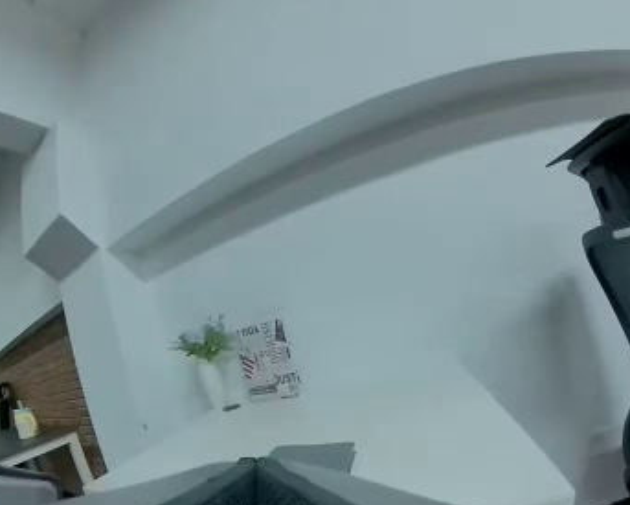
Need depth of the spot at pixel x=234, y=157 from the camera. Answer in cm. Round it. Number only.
82
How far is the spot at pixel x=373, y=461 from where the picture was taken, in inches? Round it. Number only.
13
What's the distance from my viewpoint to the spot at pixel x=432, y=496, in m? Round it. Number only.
0.23
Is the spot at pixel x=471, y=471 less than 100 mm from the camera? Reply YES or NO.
NO
